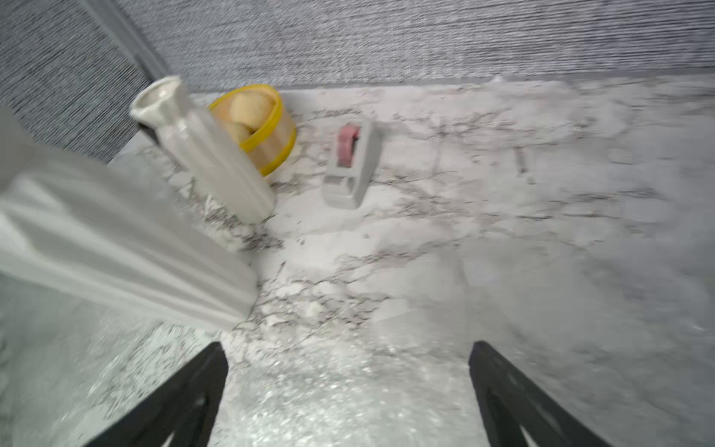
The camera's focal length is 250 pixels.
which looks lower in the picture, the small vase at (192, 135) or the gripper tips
The gripper tips.
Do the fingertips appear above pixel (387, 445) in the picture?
Yep.
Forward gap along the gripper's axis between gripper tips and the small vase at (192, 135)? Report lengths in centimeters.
19.0 cm.
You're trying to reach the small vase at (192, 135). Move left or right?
Left.
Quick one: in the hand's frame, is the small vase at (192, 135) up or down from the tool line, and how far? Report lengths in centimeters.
Up by 4.5 cm.
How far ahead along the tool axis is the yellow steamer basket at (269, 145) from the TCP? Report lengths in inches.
13.1 in.
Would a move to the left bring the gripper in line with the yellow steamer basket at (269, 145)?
Yep.
